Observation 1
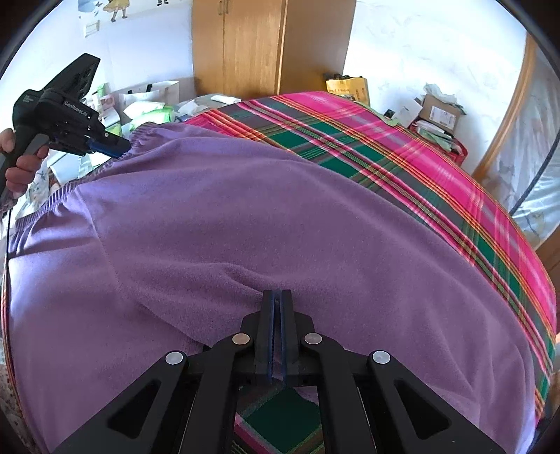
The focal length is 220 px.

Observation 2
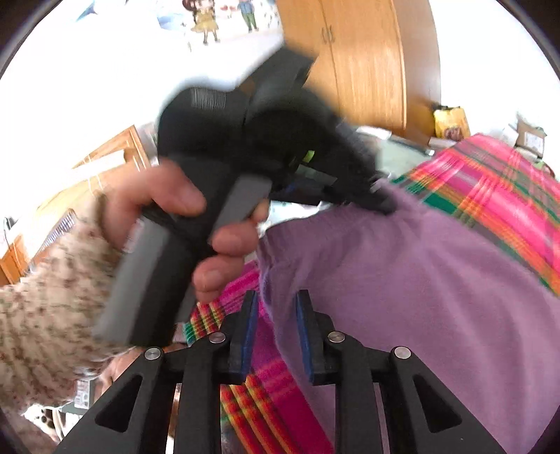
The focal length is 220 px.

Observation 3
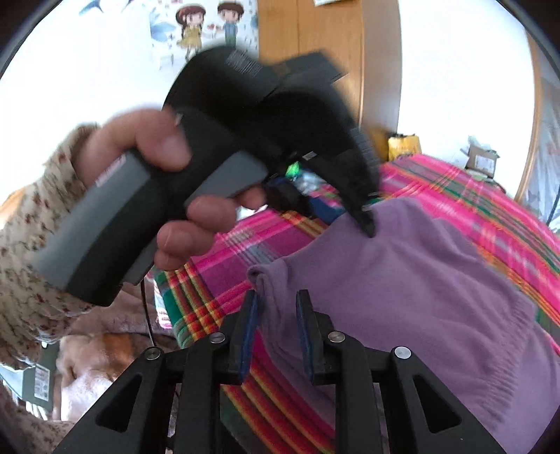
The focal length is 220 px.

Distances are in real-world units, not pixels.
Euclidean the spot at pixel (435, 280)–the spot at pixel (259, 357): 157 millimeters
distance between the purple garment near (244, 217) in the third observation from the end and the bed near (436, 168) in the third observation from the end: 325 millimeters
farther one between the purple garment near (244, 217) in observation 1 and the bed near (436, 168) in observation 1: the bed
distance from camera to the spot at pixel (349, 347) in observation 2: 71 millimeters
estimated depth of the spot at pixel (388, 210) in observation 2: 169 millimeters
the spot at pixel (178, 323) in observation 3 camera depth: 161 millimeters
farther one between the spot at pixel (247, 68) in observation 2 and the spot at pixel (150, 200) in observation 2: the spot at pixel (247, 68) in observation 2
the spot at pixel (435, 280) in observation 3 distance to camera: 149 millimeters
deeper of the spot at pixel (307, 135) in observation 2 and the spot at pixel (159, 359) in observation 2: the spot at pixel (307, 135) in observation 2
